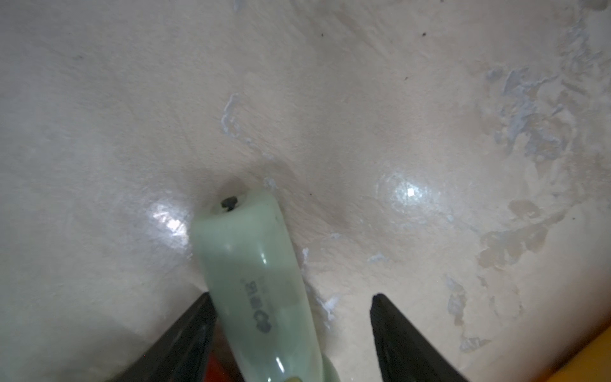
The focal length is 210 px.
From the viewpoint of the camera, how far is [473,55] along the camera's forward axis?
114mm

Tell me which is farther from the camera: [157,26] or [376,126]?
[376,126]

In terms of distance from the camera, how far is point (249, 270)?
81mm

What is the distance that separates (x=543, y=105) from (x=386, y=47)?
0.358ft

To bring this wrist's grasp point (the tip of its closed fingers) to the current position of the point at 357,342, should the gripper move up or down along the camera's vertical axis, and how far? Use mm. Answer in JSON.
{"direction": "down", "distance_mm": 40}

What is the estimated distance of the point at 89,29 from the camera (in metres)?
0.081

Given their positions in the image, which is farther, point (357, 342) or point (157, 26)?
point (357, 342)

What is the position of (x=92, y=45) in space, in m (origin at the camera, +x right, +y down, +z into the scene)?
(-0.079, -0.051, 0.082)

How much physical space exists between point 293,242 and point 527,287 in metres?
0.178

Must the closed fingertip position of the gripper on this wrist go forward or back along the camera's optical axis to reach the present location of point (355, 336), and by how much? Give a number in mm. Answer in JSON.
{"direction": "forward", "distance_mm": 35}

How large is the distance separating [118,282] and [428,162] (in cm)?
16.7

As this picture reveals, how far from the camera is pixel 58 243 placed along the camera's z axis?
3.58 inches

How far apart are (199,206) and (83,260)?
0.054m

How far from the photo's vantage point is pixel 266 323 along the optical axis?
0.271 feet

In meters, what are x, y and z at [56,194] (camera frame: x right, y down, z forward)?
(-0.099, 0.004, 0.088)

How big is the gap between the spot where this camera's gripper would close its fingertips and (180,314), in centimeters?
6.0

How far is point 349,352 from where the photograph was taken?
0.132 m

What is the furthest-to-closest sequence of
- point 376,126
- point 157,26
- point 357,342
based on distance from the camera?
1. point 357,342
2. point 376,126
3. point 157,26

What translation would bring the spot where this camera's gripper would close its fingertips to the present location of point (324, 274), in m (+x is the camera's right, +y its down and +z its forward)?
(0.015, -0.004, 0.024)

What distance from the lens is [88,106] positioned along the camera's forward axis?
0.085 meters

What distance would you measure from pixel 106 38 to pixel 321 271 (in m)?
0.136

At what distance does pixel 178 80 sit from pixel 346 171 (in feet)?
0.281

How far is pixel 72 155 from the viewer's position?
0.285ft

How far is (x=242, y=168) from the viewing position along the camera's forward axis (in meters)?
0.101

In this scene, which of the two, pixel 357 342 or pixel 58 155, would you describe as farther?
pixel 357 342

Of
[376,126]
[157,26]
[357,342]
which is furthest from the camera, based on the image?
[357,342]

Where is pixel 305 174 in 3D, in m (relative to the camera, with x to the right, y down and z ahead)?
(0.004, -0.005, 0.107)
